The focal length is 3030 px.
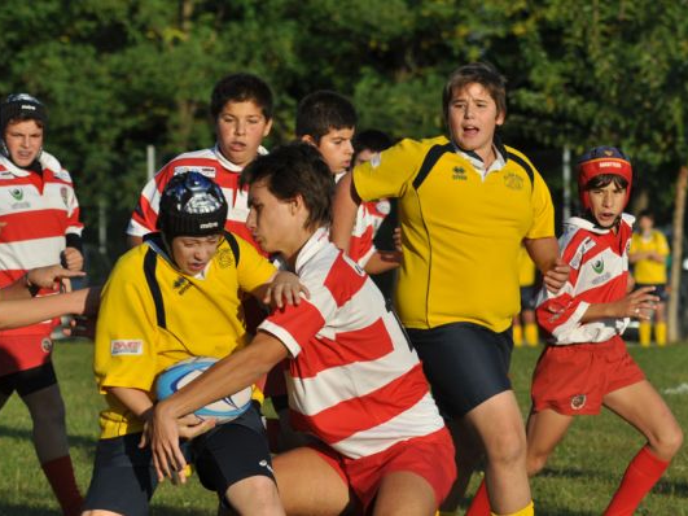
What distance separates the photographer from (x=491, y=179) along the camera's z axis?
42.0ft

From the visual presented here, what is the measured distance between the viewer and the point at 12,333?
16.0 meters

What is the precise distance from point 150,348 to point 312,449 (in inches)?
31.8

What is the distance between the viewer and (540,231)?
530 inches

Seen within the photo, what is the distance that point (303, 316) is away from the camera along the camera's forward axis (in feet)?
33.4

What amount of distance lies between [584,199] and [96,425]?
8.51m

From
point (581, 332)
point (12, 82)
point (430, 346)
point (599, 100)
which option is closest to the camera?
point (430, 346)

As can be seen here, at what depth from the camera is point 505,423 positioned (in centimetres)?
1231

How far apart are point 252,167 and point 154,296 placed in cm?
58

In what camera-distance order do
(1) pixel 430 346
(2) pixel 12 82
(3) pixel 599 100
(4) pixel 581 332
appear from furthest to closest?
(2) pixel 12 82 → (3) pixel 599 100 → (4) pixel 581 332 → (1) pixel 430 346

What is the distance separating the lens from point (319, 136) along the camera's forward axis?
15.2 m

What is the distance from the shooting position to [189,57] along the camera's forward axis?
50.9 metres

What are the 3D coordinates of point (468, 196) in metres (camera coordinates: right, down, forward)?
(0.52, -0.26, 12.62)

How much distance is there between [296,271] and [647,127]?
102 feet

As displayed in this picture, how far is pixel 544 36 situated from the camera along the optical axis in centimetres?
4721

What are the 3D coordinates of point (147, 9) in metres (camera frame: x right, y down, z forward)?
(-3.40, -4.28, 52.20)

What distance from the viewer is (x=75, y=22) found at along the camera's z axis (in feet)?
177

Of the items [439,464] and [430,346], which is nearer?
[439,464]

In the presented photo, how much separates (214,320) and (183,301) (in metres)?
0.20

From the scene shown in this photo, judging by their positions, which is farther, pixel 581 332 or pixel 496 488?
pixel 581 332

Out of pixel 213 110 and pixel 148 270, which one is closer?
pixel 148 270

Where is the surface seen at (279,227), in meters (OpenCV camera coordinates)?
(-0.23, -0.11, 10.66)

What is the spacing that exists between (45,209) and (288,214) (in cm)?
606
